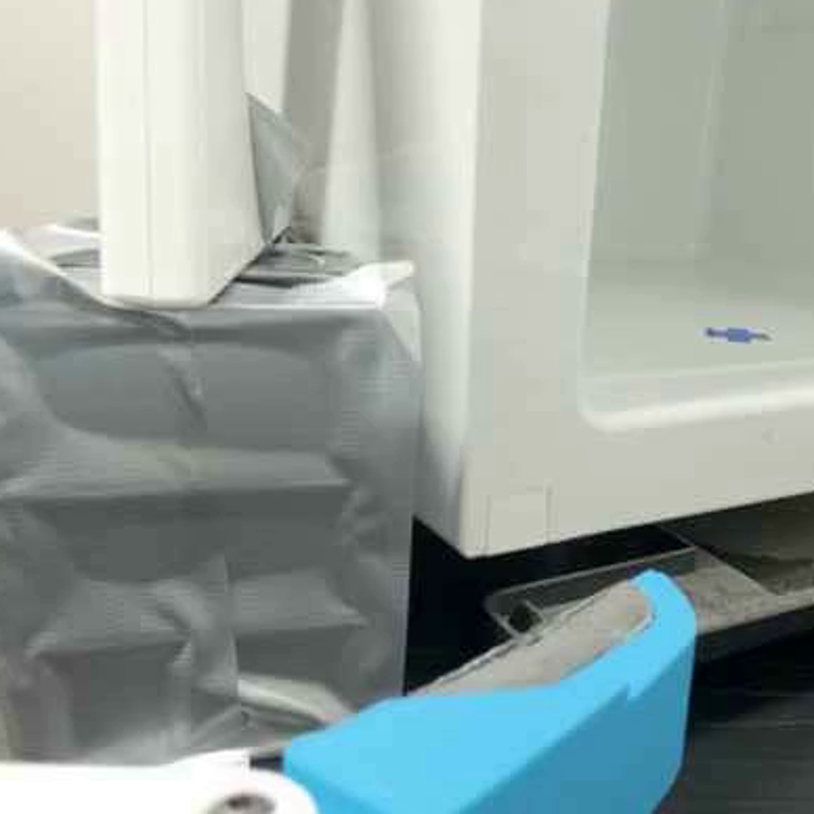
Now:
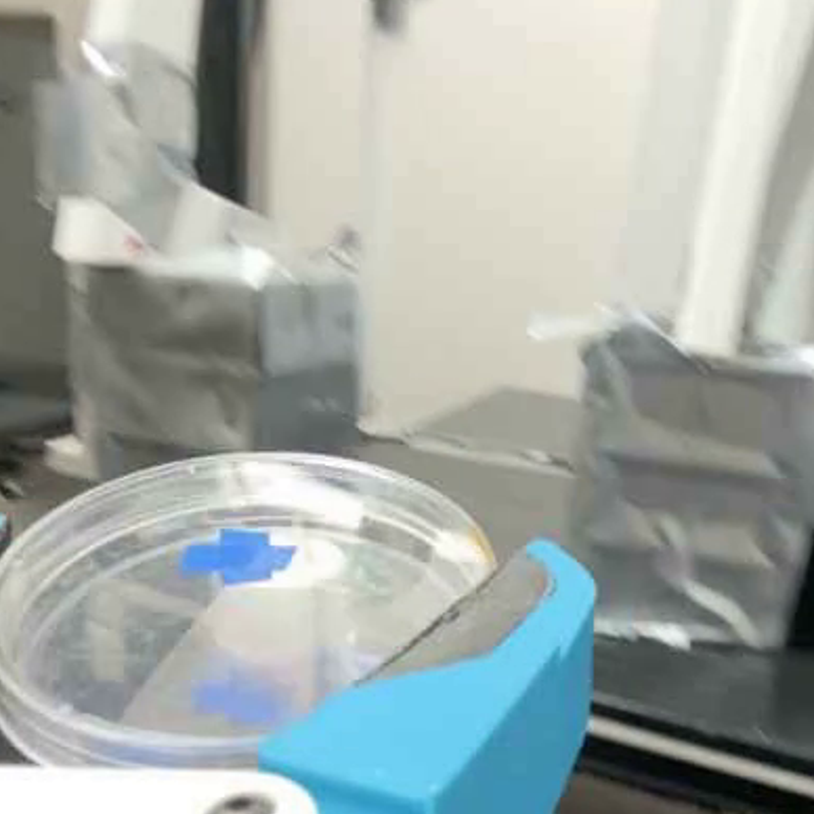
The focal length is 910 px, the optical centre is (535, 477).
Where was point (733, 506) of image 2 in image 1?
[282, 545]
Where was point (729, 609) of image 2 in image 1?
[313, 700]
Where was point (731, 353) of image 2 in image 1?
[207, 295]
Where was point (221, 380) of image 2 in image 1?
out of view
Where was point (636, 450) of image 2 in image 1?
[81, 486]
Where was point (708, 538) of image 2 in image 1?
[251, 602]
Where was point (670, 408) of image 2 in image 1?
[122, 404]
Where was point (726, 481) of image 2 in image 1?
[261, 508]
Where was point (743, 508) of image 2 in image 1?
[300, 545]
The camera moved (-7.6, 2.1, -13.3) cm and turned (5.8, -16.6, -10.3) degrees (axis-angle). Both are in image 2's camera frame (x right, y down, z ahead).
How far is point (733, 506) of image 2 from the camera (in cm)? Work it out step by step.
Same point in image 1: (282, 545)
Lens distortion: small
Without the rotation = (282, 545) rotated by (-5.8, 16.6, 10.3) degrees = (534, 612)
Disparity in x = 534 − 733 = -199 px
Pixels from centre = 534 − 535 = -1 px
Depth = (focal length × move right − pixels from centre × move ahead) ÷ disparity = (910 × (-7.6) − (-1) × (-13.3)) ÷ (-199) = (-6916 − 13.3) ÷ (-199) = -6929.3 ÷ (-199) = 34.8 cm
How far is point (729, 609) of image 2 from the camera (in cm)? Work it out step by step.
Same point in image 1: (313, 700)
Lens distortion: small
Without the rotation = (313, 700) rotated by (-5.8, 16.6, 10.3) degrees = (533, 771)
Disparity in x = 533 − 729 = -196 px
Pixels from centre = 533 − 535 = -2 px
Depth = (focal length × move right − pixels from centre × move ahead) ÷ disparity = (910 × (-7.6) − (-2) × (-13.3)) ÷ (-196) = (-6916 − 26.6) ÷ (-196) = -6942.6 ÷ (-196) = 35.4 cm
